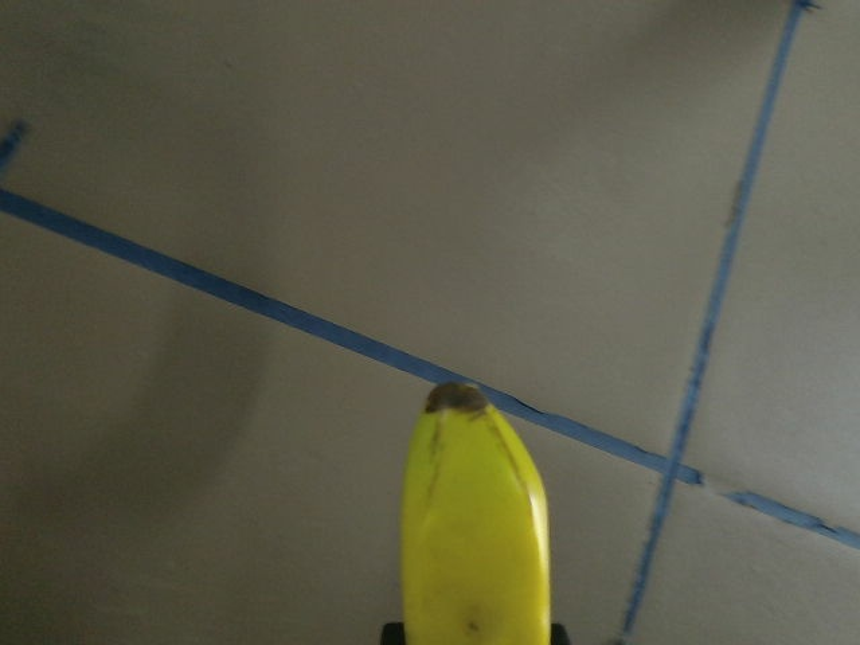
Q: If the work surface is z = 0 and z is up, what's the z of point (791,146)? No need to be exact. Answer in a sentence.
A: Measured up from the work surface, point (791,146) is at 0 cm.
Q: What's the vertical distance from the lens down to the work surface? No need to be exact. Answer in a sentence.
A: The camera is 34 cm above the work surface.
